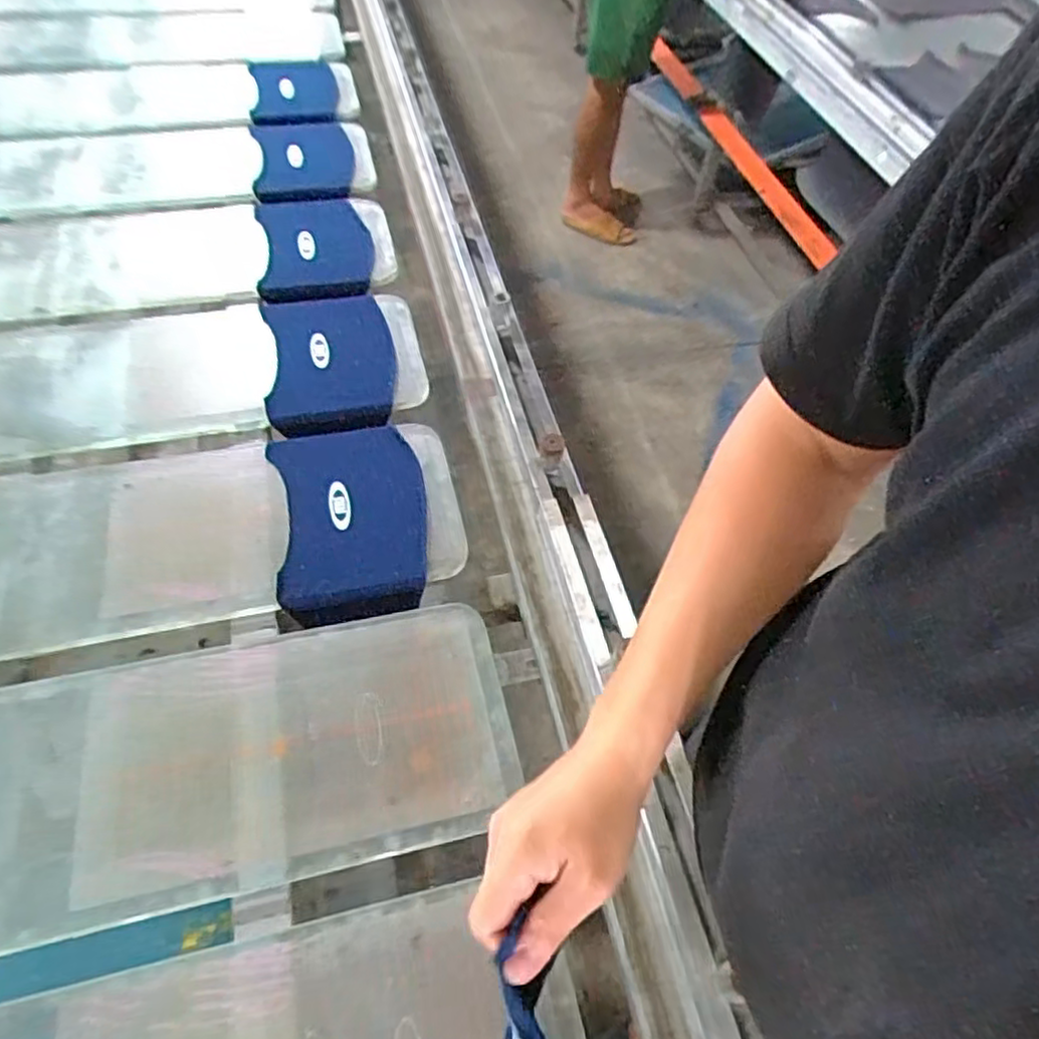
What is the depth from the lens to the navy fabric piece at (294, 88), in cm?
116.4
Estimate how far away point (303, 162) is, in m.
1.063
